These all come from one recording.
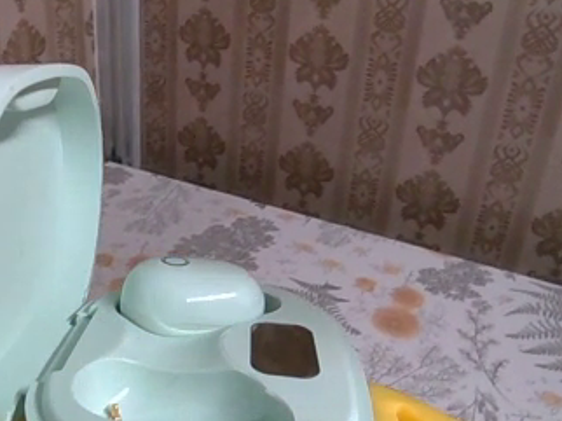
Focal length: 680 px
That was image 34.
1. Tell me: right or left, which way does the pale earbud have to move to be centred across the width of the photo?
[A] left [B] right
B
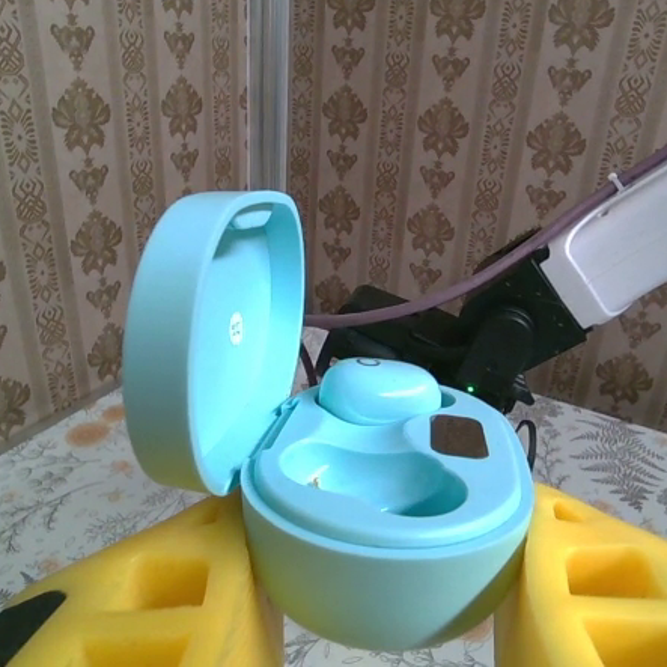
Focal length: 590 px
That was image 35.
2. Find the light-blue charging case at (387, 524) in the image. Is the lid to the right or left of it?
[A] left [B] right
A
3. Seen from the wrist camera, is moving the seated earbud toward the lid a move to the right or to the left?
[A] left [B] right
A
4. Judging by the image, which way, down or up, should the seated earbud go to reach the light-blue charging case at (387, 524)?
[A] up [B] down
B
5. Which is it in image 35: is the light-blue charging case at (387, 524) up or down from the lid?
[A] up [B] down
B
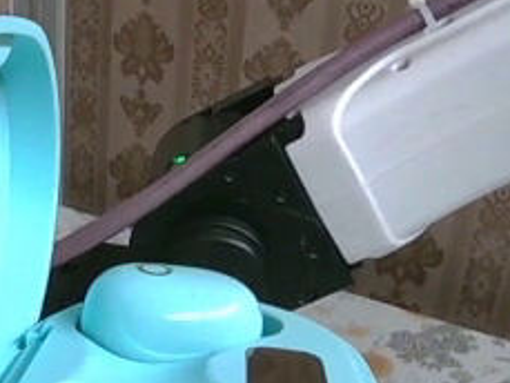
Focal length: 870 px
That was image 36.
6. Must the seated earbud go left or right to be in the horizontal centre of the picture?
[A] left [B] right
B
